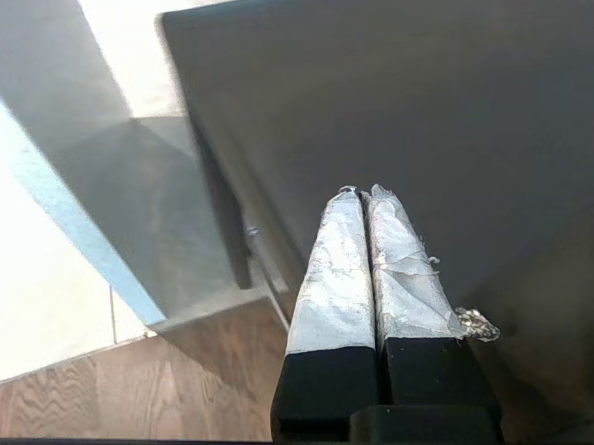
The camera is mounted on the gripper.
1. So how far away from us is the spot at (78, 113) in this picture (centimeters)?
64.3
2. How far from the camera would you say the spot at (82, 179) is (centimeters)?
57.1
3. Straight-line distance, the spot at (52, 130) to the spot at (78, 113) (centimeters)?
14.5
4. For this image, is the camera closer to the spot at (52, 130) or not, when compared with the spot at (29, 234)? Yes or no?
Yes
